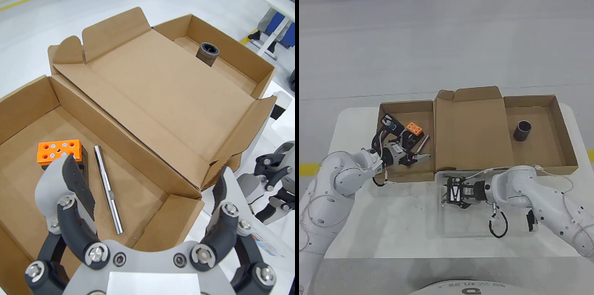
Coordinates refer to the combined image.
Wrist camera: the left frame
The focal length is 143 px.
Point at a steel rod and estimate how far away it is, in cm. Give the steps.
Location: (107, 189)
Edge pixels: (96, 145), (120, 233)
Size in the image = sqrt((120 - 96)**2 + (233 - 145)**2) = 91 px
Real size ~ 14.9 cm
Distance = focal length * real size / size in the image = 143 * 14.9 / 91 = 23.4 cm
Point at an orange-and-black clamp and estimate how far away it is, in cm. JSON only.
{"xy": [57, 151], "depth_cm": 20.0}
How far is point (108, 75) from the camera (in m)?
0.272
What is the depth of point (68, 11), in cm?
156.9
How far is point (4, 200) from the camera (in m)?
0.203
